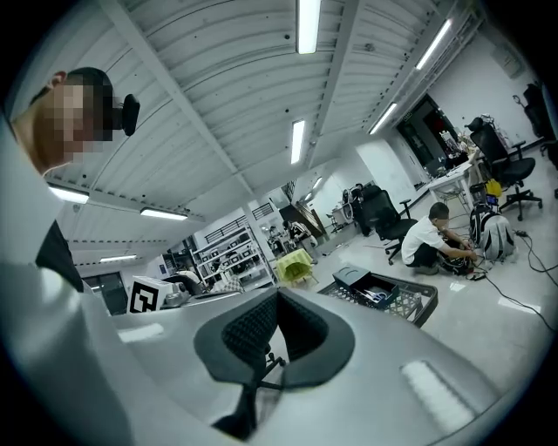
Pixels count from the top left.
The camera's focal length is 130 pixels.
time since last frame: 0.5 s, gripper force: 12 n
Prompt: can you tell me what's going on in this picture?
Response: it's a fisheye view of a workshop-like room with a dark gripper over a pale surface, one person close by on the left and another crouching on the floor near some office chairs.

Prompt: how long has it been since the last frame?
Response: it's been 0.5 s since the last frame.

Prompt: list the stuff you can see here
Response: gripper, black crate, office chairs, backpack, shelves, ceiling lights, cables, two people

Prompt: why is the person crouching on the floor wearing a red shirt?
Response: the shirt is white, not red

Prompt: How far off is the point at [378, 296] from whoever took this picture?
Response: 1.5 feet

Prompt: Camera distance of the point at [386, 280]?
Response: 1.6 feet

